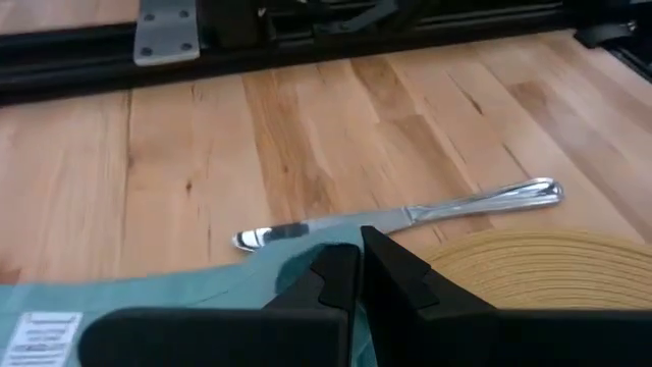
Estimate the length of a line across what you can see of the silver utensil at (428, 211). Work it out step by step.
Actual size ~ 21.2 cm
Edge pixels: (234, 244), (561, 189)
Apparent size = sqrt((561 - 234)**2 + (244 - 189)**2) = 332 px
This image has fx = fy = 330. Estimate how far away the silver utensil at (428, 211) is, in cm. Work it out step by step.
Depth = focal length * actual size / apparent size = 330 * 21.2 / 332 = 21.1 cm
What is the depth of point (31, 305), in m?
0.17
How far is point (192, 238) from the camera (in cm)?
19.1
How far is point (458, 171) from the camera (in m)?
0.23
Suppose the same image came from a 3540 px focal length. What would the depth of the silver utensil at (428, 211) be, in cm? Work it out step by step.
Depth = focal length * actual size / apparent size = 3540 * 21.2 / 332 = 226.0 cm
